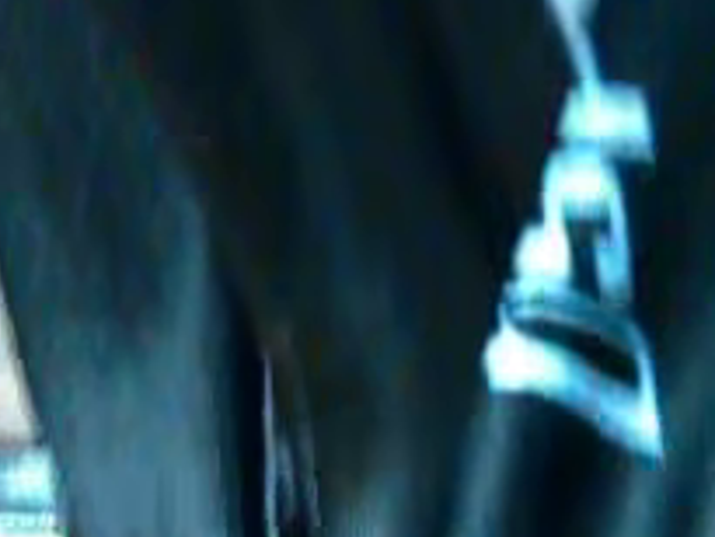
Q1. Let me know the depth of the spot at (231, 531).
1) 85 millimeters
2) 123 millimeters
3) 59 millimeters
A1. 1) 85 millimeters

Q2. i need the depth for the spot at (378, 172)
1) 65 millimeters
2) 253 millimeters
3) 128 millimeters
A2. 1) 65 millimeters

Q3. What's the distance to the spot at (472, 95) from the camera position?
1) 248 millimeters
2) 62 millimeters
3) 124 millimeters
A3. 2) 62 millimeters

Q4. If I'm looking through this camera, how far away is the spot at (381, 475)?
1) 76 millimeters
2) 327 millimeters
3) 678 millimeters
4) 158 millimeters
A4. 1) 76 millimeters

